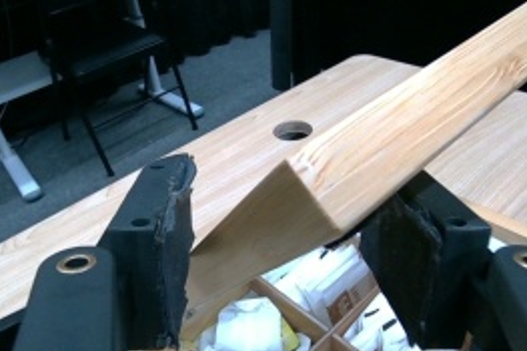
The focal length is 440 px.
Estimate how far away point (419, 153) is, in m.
0.078
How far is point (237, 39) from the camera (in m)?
2.842
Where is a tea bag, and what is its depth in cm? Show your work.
Position in the image: (249, 347)
Edges: (217, 344), (281, 344)
Size in pixels = 281 − 217 = 64 px
Physical size ≈ 3.7 cm
Distance = focal length × physical size ÷ size in pixels = 440 × 3.7 ÷ 64 = 25.4 cm
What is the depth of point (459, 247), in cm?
7.7
